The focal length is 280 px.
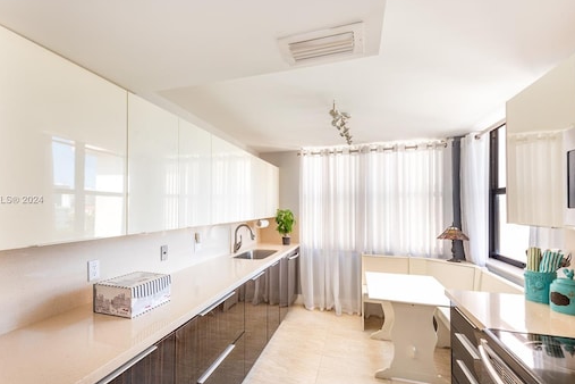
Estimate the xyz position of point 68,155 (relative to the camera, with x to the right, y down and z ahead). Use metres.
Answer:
(-0.91, -0.15, 1.10)

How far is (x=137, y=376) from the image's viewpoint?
109 cm

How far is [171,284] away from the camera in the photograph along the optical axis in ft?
6.42

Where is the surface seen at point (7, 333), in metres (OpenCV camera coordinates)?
(-1.22, 0.62, 1.10)

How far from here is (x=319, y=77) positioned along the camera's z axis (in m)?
1.97

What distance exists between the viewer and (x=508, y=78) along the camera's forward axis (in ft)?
6.89

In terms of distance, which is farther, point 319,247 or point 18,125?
point 319,247

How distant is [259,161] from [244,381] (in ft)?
7.53

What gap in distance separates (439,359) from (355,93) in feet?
8.59

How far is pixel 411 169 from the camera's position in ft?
12.7

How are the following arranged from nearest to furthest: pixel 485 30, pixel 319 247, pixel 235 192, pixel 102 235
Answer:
pixel 102 235, pixel 485 30, pixel 235 192, pixel 319 247

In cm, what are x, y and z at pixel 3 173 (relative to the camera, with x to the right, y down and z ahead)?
(-97, -6, 88)

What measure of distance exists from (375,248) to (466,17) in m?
2.98

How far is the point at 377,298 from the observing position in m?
2.36

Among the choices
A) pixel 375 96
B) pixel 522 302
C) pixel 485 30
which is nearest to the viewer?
pixel 485 30

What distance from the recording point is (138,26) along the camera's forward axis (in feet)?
3.46

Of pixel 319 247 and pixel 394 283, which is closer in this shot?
pixel 394 283

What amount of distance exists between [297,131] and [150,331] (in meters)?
2.55

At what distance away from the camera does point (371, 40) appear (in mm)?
1231

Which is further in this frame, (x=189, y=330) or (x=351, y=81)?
(x=351, y=81)

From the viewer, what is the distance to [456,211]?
12.3 feet

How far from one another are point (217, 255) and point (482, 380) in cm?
236

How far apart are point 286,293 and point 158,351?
252 centimetres
